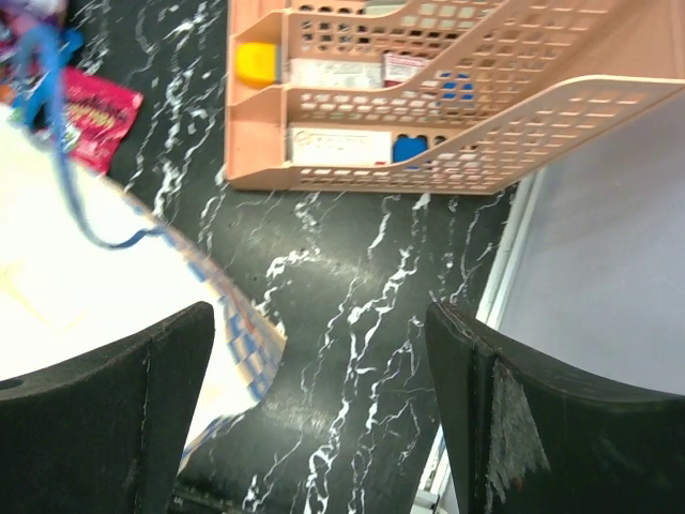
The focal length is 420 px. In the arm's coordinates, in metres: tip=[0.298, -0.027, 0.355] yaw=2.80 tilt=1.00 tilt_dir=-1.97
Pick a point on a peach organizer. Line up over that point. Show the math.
Peach organizer: at (558, 72)
Going straight down, the gripper lands at: (300, 311)
Error right in the picture ≈ 0.230 m
Error up in the picture ≈ 0.219 m
Picture right, in the arm's axes = (cos(yaw), sin(yaw)) = (cos(2.80), sin(2.80)) = (-0.942, 0.335)
Picture up, in the arm's axes = (-sin(yaw), cos(yaw)) = (-0.335, -0.942)
Move = error right × picture right + error up × picture up = 0.230 × (-0.942, 0.335) + 0.219 × (-0.335, -0.942) = (-0.290, -0.129) m
Goal = tip + move = (0.298, -0.027) + (-0.290, -0.129) = (0.008, -0.156) m
Length of the move = √((-0.290)² + (-0.129)²) = 0.317 m
Lined up already (within 0.02 m)? 0.317 ≥ 0.02, so no
